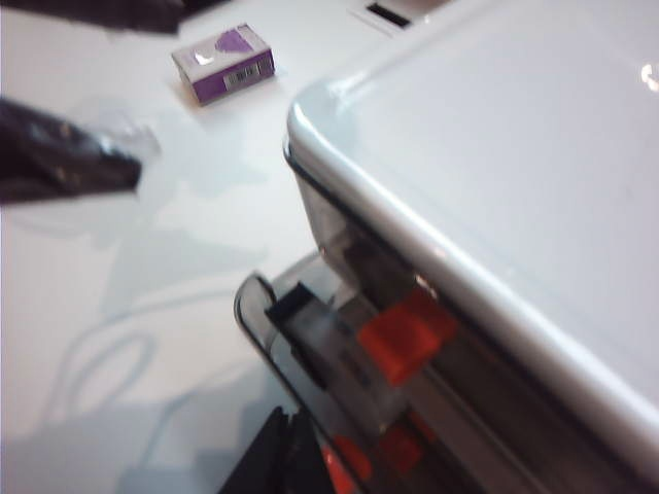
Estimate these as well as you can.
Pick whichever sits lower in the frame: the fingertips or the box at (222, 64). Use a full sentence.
In the frame, the fingertips appear lower than the box at (222, 64).

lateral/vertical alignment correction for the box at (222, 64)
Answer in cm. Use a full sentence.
Before approaching the box at (222, 64), the arm must first move 9.3 cm left and 0.5 cm up.

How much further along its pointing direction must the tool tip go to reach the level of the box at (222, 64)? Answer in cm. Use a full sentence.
Moving straight along its axis, the tool tip reaches the level of the box at (222, 64) after 35.1 cm.

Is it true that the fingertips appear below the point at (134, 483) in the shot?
No.

